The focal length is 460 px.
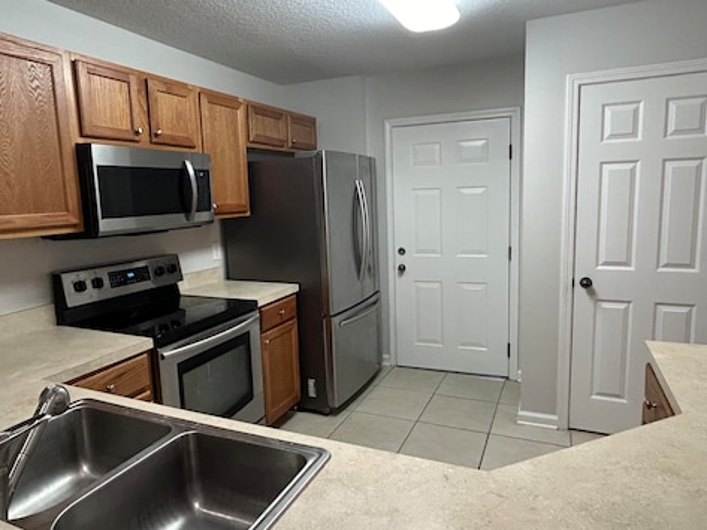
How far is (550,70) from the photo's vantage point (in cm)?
254

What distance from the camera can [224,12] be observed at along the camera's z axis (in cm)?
229

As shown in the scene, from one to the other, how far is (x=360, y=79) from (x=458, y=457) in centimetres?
278

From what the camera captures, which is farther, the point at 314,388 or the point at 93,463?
the point at 314,388

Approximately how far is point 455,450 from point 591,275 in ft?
4.10

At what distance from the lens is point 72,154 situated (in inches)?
74.2

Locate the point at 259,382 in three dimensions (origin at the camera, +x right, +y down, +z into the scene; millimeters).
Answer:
(-528, 660, 2589)

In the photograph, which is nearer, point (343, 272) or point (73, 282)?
point (73, 282)

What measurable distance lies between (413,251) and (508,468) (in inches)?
113

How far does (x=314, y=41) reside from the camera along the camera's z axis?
9.07ft

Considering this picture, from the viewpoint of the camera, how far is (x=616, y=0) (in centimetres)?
233

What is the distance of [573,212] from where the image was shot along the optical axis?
8.56 feet

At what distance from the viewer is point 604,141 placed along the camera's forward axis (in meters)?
2.50

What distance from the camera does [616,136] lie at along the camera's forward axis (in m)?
2.49

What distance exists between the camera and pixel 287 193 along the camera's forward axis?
9.56ft

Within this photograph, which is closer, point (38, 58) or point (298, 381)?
point (38, 58)

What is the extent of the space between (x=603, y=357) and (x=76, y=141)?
2.89 meters

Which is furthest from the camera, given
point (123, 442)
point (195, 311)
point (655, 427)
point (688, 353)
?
point (195, 311)

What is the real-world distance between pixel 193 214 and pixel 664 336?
2.60 m

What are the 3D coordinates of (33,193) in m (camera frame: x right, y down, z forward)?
(-1.22, -0.27, 1.75)

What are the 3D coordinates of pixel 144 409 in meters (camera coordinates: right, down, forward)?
(-0.55, 0.38, 1.22)

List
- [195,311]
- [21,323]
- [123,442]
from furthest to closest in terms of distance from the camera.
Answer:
[195,311] > [21,323] > [123,442]

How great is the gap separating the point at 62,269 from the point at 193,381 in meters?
0.84
